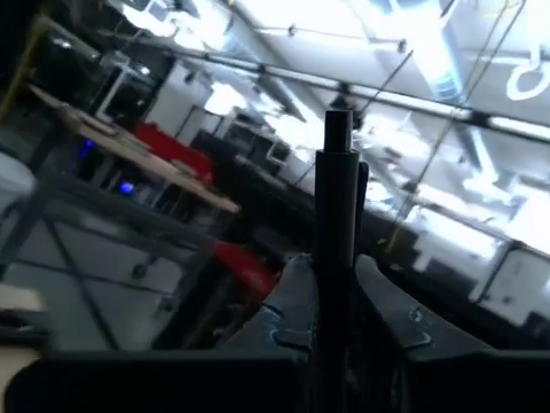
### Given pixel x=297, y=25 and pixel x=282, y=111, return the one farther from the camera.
That would be pixel x=282, y=111.

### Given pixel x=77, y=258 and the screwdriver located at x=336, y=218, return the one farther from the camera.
That would be pixel x=77, y=258.

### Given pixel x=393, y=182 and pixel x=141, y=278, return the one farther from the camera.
That would be pixel x=393, y=182.

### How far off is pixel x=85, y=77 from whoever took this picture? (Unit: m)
Close to 4.05 m.

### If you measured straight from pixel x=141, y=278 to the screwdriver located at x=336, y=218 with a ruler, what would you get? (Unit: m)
~3.45 m

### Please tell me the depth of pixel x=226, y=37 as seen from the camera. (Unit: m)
Roughly 4.25 m from the viewpoint.

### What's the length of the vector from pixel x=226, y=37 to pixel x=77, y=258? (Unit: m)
roughly 2.85 m

